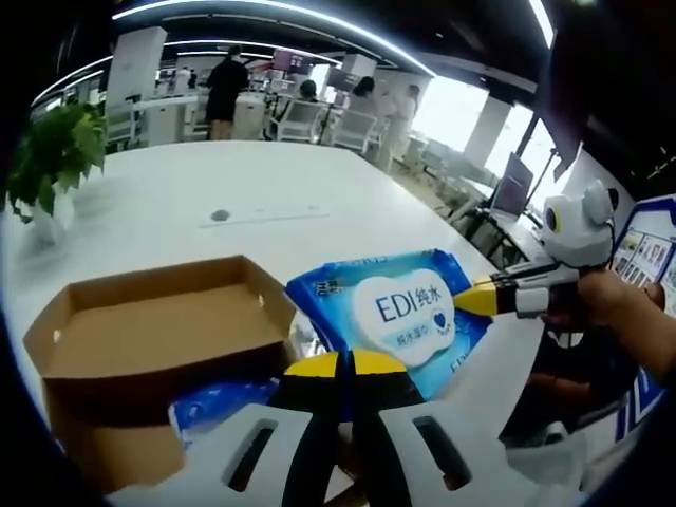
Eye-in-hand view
Pixel (236, 238) sits 36.3 cm from the camera.
Pixel (440, 357) sits 15.0 cm from the camera.
Pixel (342, 92) sits 300.4 cm from the camera.
Pixel (260, 387) sits 15.8 cm from the camera.
Pixel (184, 363) sits 11.9 cm from the camera.
Pixel (418, 338) sits 14.6 cm from the camera.
